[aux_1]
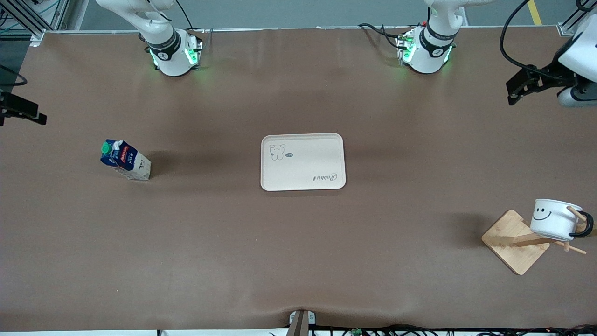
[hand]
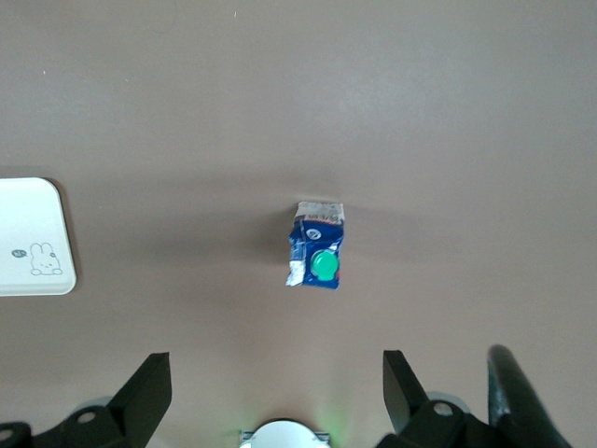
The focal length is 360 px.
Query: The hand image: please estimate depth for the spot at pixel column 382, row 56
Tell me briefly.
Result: Maybe 0.558 meters.
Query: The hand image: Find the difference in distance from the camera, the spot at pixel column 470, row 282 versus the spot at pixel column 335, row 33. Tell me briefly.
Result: Around 0.095 meters deeper.
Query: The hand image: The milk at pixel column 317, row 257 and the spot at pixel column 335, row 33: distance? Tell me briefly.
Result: Approximately 0.355 meters.
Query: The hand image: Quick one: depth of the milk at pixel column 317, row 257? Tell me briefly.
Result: 0.435 meters.
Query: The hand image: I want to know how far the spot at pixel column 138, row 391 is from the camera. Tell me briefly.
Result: 0.120 meters.
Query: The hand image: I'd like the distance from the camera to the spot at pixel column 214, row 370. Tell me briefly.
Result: 0.715 meters, roughly.
